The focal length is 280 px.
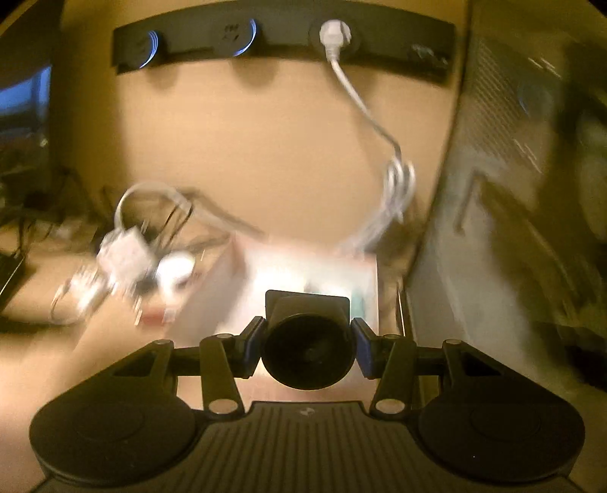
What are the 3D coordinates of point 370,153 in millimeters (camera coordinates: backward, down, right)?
(-349, -137, 84)

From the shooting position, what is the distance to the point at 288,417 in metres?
0.054

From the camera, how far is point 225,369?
72 mm

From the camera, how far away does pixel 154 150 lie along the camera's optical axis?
1.261 feet

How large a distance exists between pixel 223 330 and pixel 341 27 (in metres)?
0.367

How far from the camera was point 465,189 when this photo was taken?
0.276 meters

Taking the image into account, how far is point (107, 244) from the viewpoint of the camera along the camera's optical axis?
0.337 meters

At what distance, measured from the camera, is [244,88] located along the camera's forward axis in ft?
1.062

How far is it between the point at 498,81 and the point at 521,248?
0.151 metres

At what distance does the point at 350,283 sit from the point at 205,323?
0.194 meters

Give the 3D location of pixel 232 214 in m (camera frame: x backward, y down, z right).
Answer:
(-0.427, -0.066, -0.115)

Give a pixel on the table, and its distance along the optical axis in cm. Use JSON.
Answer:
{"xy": [266, 152], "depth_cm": 36.9}

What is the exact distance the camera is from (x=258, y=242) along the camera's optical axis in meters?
0.369

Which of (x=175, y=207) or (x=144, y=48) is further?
(x=175, y=207)

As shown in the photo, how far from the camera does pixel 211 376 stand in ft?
0.222

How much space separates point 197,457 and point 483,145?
0.313 meters

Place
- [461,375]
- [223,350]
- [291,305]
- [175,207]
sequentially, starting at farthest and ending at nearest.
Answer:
[175,207] → [291,305] → [223,350] → [461,375]

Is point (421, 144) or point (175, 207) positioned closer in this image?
point (421, 144)
